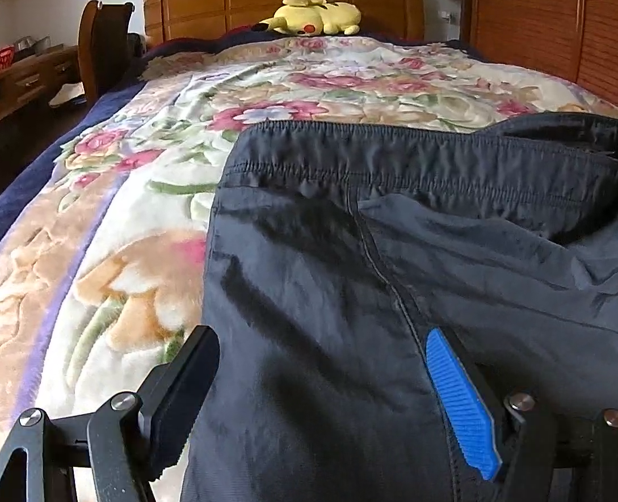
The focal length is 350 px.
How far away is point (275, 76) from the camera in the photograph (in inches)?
33.55

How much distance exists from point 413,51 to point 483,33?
387 mm

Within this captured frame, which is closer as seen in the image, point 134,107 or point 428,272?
point 428,272

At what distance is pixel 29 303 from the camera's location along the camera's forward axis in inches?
9.03

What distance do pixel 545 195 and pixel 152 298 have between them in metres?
0.29

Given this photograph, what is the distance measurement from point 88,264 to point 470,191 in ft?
1.05

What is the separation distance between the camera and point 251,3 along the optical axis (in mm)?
1351

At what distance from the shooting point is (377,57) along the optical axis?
3.838 feet

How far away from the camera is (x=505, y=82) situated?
80.2 centimetres

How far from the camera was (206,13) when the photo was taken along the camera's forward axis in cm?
133.1

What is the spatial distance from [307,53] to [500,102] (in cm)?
82.5

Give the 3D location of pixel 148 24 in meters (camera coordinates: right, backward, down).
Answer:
(-0.777, -1.295, -1.073)

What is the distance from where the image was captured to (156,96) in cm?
79.4

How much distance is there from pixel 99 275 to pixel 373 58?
1.24 m

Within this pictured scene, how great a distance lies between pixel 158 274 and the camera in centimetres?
25.5

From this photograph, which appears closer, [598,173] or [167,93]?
[598,173]

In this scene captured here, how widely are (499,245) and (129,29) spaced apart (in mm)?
1871

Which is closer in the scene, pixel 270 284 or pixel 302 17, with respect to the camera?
pixel 270 284

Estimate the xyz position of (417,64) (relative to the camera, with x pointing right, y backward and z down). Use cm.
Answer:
(36.2, -103.0, -63.2)

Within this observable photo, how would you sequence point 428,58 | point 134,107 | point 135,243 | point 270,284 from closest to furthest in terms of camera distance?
1. point 270,284
2. point 135,243
3. point 134,107
4. point 428,58

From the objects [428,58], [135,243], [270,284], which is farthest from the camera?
[428,58]

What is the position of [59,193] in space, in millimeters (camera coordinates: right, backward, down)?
(-339, -385, -76)

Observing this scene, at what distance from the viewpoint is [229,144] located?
457mm
